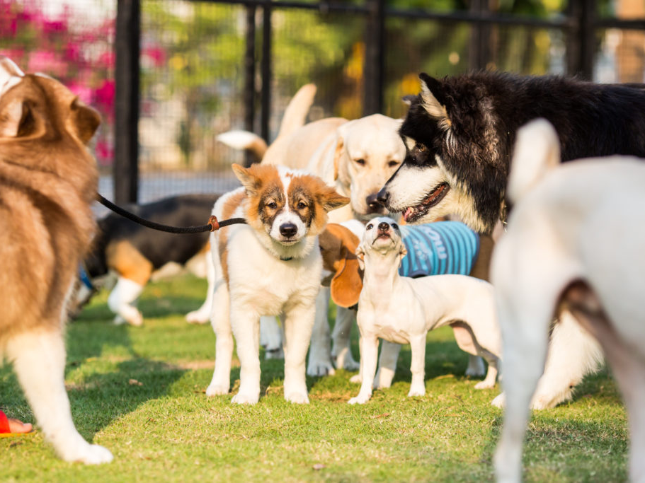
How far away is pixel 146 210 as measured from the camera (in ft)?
57.7

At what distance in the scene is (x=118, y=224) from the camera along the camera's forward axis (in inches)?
700

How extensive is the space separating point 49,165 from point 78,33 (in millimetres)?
11946

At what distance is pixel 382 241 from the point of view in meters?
9.83

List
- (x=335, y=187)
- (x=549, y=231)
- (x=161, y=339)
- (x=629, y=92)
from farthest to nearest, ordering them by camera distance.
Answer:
(x=161, y=339) > (x=335, y=187) > (x=629, y=92) > (x=549, y=231)

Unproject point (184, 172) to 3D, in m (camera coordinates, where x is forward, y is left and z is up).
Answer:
(20.43, 1.75, 0.87)

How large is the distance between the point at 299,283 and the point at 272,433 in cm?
184

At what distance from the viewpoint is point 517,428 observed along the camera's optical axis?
15.6ft

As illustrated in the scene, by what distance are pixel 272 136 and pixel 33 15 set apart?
3789 mm

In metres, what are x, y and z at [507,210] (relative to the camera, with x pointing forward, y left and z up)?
(9.03, -1.03, 0.17)

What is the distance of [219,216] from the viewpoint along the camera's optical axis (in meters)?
11.1

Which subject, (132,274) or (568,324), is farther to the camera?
(132,274)

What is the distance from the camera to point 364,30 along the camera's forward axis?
20.6 m

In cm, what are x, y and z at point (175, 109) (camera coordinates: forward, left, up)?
(1973, 180, 162)

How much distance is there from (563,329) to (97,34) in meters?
10.6

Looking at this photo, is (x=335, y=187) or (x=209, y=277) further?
(x=209, y=277)

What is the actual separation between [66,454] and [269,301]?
330 cm

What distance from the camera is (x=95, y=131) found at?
7.20 m

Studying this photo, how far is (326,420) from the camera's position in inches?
342

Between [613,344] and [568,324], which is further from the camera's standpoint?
[568,324]

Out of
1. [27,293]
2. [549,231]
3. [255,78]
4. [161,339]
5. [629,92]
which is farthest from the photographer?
[255,78]

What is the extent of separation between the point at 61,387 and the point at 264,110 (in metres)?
13.4

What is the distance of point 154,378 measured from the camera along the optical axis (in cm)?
1132
